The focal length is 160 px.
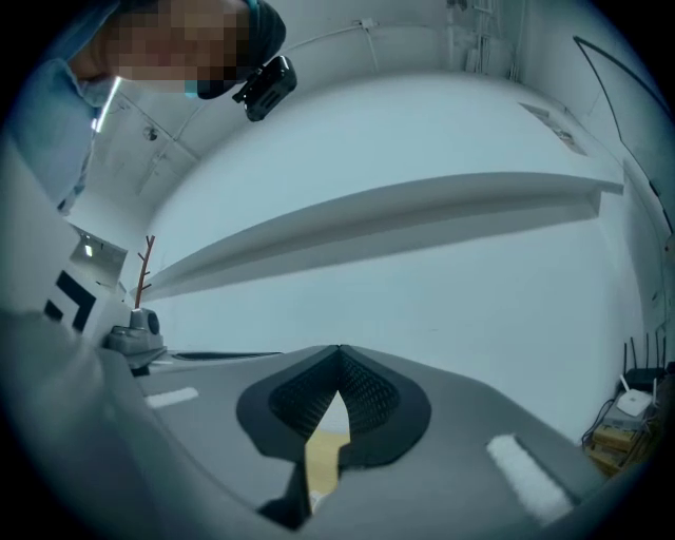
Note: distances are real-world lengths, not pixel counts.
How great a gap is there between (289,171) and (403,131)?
1.710 feet

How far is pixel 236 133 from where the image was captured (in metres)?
1.258

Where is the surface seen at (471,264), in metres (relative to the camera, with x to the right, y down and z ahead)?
(0.450, -0.011, 0.447)

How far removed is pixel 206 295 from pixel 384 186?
3.583 feet

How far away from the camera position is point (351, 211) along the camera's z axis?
55.4 centimetres

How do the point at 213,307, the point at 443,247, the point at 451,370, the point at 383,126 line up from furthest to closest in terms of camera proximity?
1. the point at 213,307
2. the point at 383,126
3. the point at 443,247
4. the point at 451,370

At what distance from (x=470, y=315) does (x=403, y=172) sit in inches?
19.71

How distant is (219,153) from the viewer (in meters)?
1.186

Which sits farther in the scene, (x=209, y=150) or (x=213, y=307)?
(x=209, y=150)

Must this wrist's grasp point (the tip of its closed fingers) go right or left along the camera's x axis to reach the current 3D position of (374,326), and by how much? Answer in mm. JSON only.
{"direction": "right", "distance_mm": 122}

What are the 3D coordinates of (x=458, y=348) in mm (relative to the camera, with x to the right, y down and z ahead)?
(360, 245, 383)

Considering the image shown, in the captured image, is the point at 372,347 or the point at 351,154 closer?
the point at 372,347

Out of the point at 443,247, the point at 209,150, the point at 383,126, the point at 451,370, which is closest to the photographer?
the point at 451,370

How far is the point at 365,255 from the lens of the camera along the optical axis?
57.5 cm

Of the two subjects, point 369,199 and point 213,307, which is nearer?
point 369,199

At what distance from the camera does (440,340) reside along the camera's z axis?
1.344 ft

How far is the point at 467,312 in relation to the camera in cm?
40.7

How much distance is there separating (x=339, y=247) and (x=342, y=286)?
157 mm

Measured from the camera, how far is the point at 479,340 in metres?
0.368

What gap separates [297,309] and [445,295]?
519 mm

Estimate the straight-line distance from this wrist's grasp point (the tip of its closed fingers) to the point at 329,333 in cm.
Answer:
45.0

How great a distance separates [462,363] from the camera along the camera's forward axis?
0.363m

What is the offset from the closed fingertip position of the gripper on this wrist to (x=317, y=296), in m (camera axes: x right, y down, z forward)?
(-0.071, 0.056, 0.472)

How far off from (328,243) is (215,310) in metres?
0.721

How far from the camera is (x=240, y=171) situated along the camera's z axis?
0.800 meters

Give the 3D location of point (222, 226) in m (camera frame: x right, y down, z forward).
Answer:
(-0.561, -0.199, 0.650)

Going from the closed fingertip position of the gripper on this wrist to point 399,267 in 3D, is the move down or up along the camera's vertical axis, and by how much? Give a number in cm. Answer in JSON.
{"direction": "up", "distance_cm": 5.4}
